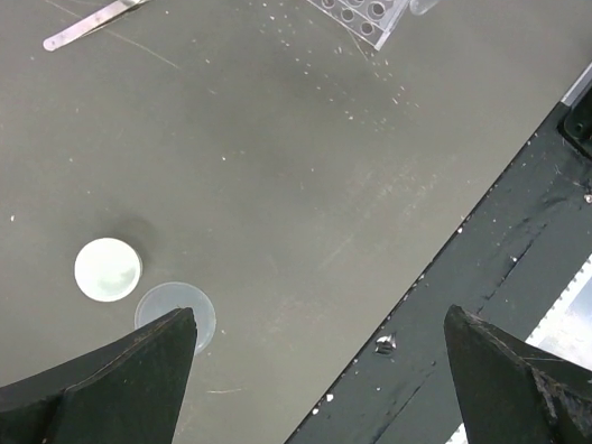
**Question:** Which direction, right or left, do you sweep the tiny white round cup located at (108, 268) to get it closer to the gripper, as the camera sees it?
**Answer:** right

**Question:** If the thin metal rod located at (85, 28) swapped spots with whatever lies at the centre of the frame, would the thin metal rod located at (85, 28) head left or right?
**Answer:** right

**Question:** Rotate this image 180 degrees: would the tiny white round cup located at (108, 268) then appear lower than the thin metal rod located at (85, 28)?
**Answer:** no

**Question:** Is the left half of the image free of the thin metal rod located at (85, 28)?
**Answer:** no

